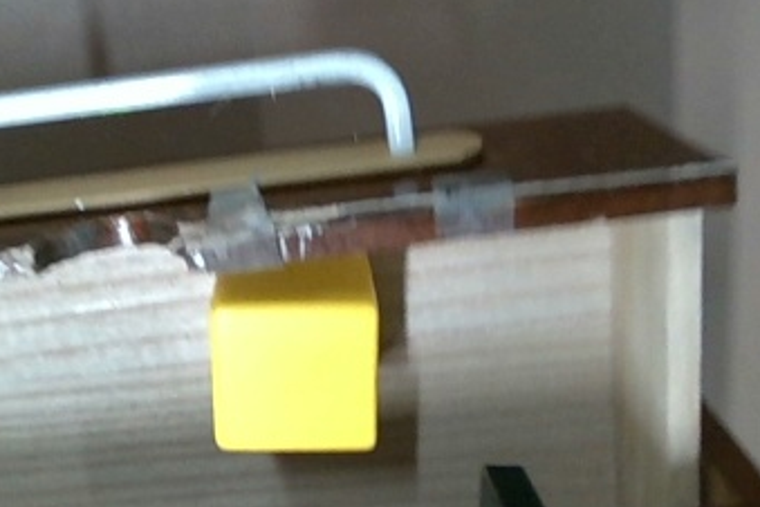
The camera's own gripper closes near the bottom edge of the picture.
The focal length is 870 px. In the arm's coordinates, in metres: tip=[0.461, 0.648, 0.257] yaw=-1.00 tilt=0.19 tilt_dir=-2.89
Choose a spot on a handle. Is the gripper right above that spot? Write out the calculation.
Handle: pixel (128, 97)
Where the gripper would land: (272, 259)
Offset right in the image ≈ -0.040 m
Offset up in the image ≈ 0.052 m
Image right, in the arm's axes = (cos(yaw), sin(yaw)) = (cos(-1.00), sin(-1.00)) = (0.540, -0.841)
Image up, in the arm's axes = (-sin(yaw), cos(yaw)) = (0.841, 0.540)
Move = offset right * image right + offset up * image up = -0.040 * (0.540, -0.841) + 0.052 * (0.841, 0.540) = (0.022, 0.062) m
New position = tip + move = (0.461, 0.648) + (0.022, 0.062) = (0.483, 0.710) m
Length of the move = sqrt(0.022^2 + 0.062^2) = 0.066 m
Lined up (within 0.02 m)? 0.066 >= 0.02, so no
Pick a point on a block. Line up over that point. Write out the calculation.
Block: pixel (297, 351)
Where the gripper would land: (272, 259)
Offset right in the image ≈ 0.008 m
Offset up in the image ≈ -0.022 m
Image right, in the arm's axes = (cos(yaw), sin(yaw)) = (cos(-1.00), sin(-1.00)) = (0.540, -0.841)
Image up, in the arm's axes = (-sin(yaw), cos(yaw)) = (0.841, 0.540)
Move = offset right * image right + offset up * image up = 0.008 * (0.540, -0.841) + (-0.022) * (0.841, 0.540) = (-0.014, -0.019) m
New position = tip + move = (0.461, 0.648) + (-0.014, -0.019) = (0.447, 0.629) m
Length of the move = sqrt((-0.014)^2 + (-0.019)^2) = 0.024 m
Lined up before moving (within 0.02 m)? 0.024 >= 0.02, so no
